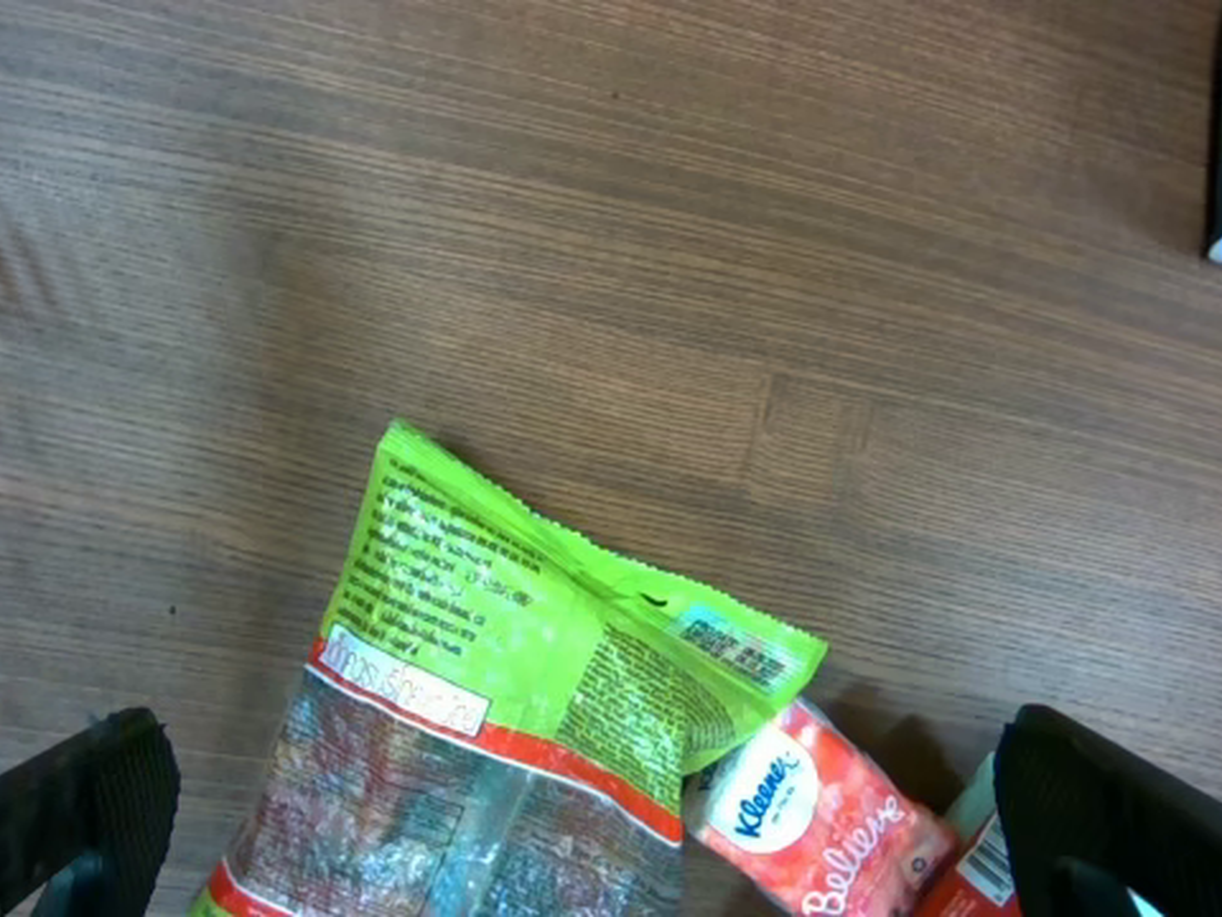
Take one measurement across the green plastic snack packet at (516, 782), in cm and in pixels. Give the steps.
True size ≈ 11.5 cm
Edges: (307, 672), (677, 866)
Size in pixels = √((677 - 307)² + (866 - 672)²) = 418 px
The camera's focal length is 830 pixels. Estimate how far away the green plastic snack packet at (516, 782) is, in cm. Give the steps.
Depth = focal length · true size / size in pixels = 830 · 11.5 / 418 = 22.8 cm
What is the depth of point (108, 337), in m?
0.245
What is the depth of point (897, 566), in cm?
28.3
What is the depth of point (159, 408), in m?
0.246
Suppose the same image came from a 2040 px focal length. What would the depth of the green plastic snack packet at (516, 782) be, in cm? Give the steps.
Depth = focal length · true size / size in pixels = 2040 · 11.5 / 418 = 56.1 cm
